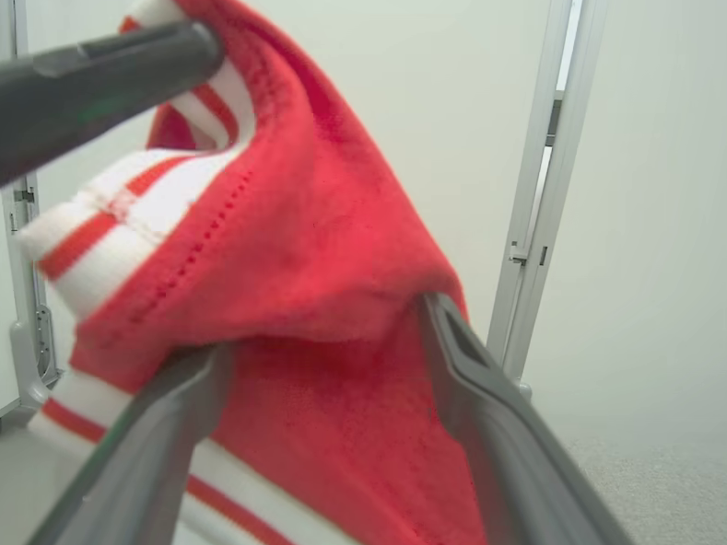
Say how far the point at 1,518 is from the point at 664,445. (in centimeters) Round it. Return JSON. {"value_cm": 98}
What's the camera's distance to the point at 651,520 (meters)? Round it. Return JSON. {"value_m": 0.41}
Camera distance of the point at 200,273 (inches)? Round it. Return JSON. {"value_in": 3}
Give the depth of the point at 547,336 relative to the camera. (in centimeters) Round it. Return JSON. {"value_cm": 86}
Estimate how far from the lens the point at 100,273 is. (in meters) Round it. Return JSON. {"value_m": 0.07}
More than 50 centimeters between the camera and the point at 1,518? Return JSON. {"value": true}
